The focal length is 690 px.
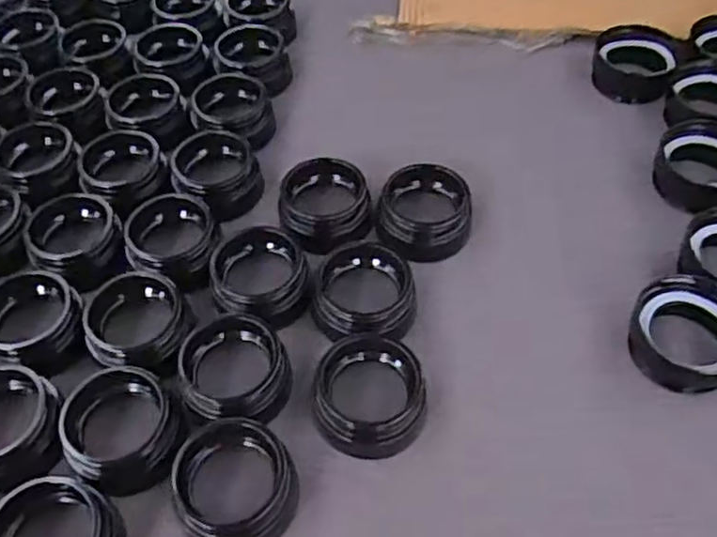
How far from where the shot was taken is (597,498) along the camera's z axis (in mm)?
377

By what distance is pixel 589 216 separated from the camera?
0.510 metres

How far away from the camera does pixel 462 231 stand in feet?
1.596

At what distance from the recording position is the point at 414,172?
482mm

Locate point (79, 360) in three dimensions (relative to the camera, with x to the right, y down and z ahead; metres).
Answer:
(-0.175, 0.058, 0.425)

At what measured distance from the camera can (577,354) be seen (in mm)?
435

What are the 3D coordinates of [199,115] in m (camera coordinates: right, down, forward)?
(-0.127, -0.123, 0.546)

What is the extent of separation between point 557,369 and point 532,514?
0.093 metres

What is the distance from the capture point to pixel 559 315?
45.3 centimetres

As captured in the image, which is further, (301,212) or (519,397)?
(301,212)

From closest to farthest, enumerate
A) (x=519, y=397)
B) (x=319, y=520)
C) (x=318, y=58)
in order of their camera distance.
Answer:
1. (x=319, y=520)
2. (x=519, y=397)
3. (x=318, y=58)

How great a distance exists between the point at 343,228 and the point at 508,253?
0.117 metres

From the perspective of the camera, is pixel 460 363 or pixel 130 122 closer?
pixel 460 363

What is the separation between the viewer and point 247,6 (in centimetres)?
63.1

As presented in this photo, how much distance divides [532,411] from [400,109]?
0.932 feet

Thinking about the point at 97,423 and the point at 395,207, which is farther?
the point at 395,207

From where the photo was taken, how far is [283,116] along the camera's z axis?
1.883 ft

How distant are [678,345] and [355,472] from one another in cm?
21.9

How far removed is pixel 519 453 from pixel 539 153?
9.96 inches

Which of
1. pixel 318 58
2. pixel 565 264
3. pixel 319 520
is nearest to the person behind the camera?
pixel 319 520

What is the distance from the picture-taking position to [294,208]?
0.495m

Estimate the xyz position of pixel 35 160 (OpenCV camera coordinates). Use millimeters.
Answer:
(-251, -84, 524)
